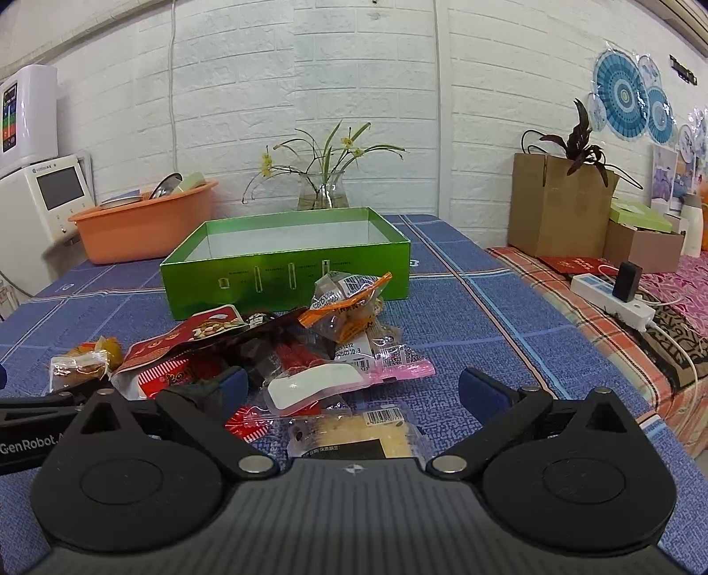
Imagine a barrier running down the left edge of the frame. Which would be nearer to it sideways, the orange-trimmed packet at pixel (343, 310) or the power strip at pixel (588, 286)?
the orange-trimmed packet

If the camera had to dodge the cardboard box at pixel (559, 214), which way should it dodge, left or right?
left

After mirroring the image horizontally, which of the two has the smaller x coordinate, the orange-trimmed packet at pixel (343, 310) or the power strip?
the power strip

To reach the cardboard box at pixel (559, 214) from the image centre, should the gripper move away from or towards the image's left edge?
away from

